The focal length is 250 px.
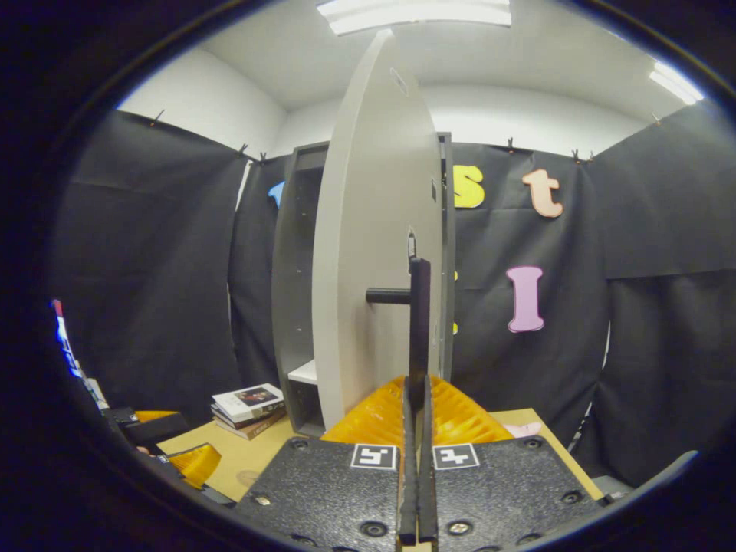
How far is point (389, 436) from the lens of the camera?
0.073m

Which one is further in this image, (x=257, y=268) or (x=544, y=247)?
(x=257, y=268)

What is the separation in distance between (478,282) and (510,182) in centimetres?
54.3

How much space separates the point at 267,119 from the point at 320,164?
1.315 m

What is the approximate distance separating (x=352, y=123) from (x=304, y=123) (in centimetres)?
174.5

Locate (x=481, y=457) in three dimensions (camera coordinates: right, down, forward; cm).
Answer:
(3.0, 6.3, 4.9)

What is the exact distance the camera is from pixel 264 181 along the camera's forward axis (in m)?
1.177

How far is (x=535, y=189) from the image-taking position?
83.2 centimetres

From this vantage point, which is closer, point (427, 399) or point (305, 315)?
point (427, 399)

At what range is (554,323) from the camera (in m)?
0.756

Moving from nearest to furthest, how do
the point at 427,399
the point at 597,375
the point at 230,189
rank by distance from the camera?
the point at 427,399 < the point at 597,375 < the point at 230,189

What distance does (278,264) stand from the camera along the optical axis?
21.66 inches

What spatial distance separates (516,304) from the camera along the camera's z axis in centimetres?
82.4

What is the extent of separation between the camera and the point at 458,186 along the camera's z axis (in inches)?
37.18

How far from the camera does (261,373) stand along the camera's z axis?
3.525 feet

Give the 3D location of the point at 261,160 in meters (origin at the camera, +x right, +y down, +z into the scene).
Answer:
(-0.661, -0.757, 1.210)

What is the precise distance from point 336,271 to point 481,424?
0.313ft

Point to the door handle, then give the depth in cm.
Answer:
(418, 322), 11.7 cm
